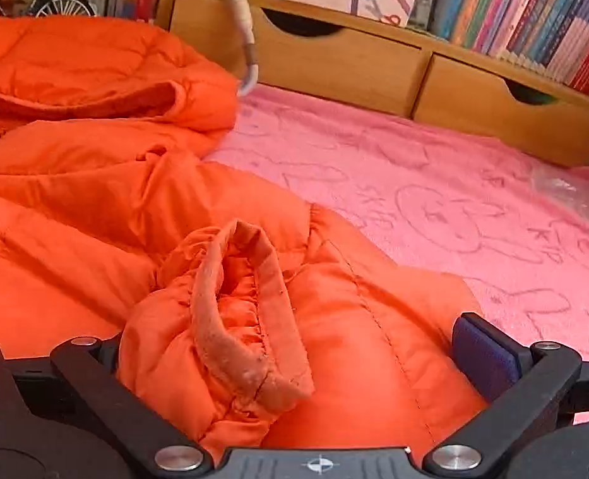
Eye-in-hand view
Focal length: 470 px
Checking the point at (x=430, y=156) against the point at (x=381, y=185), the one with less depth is the point at (x=381, y=185).
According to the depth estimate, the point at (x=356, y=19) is 14.8 inches from the camera.
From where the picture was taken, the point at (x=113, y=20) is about 13.4 inches away.
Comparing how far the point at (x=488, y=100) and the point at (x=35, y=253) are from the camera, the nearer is the point at (x=35, y=253).
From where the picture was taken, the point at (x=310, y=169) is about 12.4 inches away.
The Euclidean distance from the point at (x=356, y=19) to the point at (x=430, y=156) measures 5.4 inches.
